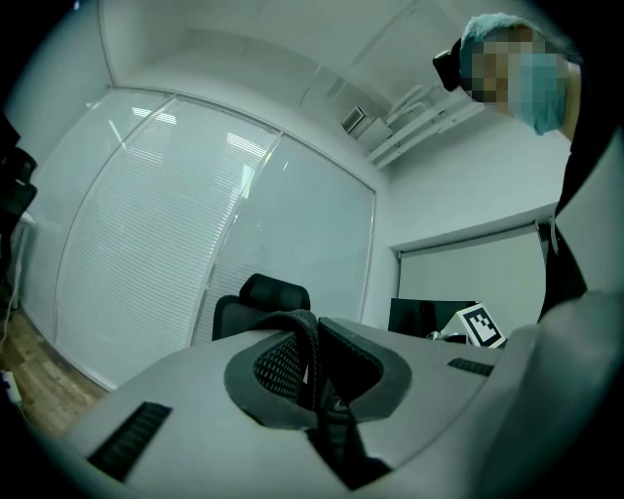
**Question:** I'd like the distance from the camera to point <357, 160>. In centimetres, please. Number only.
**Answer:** 157.7

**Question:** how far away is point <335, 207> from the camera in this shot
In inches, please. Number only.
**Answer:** 50.0

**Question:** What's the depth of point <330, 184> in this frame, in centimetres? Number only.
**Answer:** 128.8

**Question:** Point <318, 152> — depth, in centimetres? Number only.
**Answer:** 128.6

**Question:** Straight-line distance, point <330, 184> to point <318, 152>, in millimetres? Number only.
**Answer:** 364

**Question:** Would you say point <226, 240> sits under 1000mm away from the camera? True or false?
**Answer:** True

